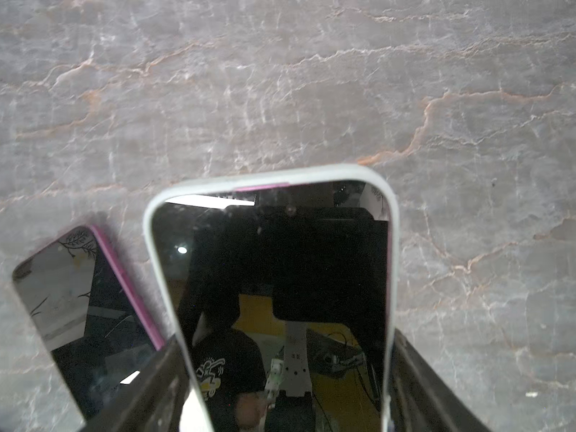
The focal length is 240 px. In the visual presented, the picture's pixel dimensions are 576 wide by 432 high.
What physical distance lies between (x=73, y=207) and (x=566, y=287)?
1.254ft

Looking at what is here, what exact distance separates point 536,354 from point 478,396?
5.2cm

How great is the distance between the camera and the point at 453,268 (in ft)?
0.614

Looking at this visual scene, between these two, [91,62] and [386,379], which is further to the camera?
[91,62]

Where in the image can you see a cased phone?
(268,261)

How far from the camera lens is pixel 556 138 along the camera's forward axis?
190 millimetres

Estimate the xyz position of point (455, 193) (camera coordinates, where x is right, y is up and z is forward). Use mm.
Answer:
(129, 16, 189)

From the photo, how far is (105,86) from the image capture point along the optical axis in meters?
0.194

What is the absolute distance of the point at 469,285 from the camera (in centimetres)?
18.7

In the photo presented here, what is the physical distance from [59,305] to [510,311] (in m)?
0.332

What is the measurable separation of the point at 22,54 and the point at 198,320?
10.70 inches

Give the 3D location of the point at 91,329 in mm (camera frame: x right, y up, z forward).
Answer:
(-143, -77, 179)

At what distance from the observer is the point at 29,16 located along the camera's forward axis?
196 millimetres

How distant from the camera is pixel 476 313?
18.6 cm

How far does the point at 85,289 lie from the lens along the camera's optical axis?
0.179m

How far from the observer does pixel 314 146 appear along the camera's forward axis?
191mm

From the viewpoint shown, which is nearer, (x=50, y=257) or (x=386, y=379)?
(x=386, y=379)
